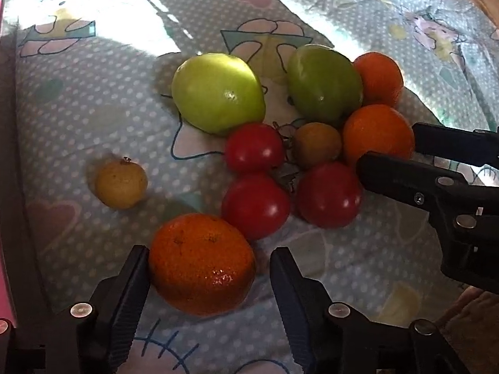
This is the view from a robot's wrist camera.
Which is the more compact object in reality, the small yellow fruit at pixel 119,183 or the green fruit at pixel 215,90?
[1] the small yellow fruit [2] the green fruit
[1]
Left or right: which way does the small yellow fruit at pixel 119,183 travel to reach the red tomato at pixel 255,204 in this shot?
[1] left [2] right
[2]
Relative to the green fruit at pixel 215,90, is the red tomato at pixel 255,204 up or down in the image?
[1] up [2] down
[2]
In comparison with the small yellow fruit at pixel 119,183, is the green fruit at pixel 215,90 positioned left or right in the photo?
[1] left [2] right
[2]
